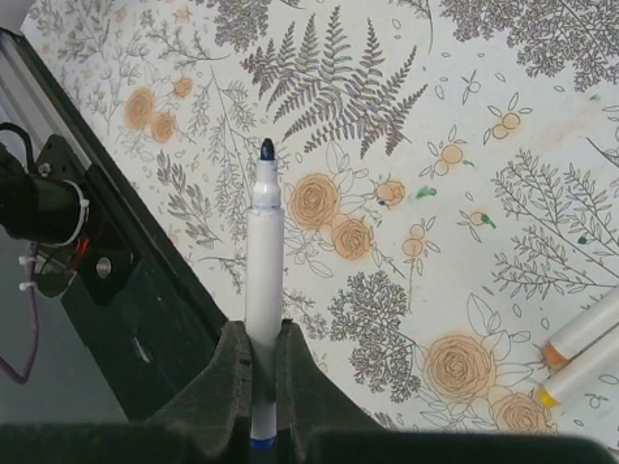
1. how far apart pixel (112, 240) and pixel (420, 360)
Report lengths in millimeters.
approx. 304mm
2. how far apart pixel (352, 46) and pixel (499, 253)
Report lengths in millimeters.
approx. 175mm
3. how far apart pixel (549, 293) and pixel (593, 312)
Report lengths in millimeters.
approx. 23mm
4. Is pixel (549, 293) farther from the camera than pixel (304, 310), or is it the other way around?
pixel (304, 310)
5. Find the distance between pixel (420, 360) and the camera. Report lengths in millimeters.
approx. 315mm
6. Identify the one closer to the camera: pixel (593, 312) or pixel (352, 46).
pixel (593, 312)
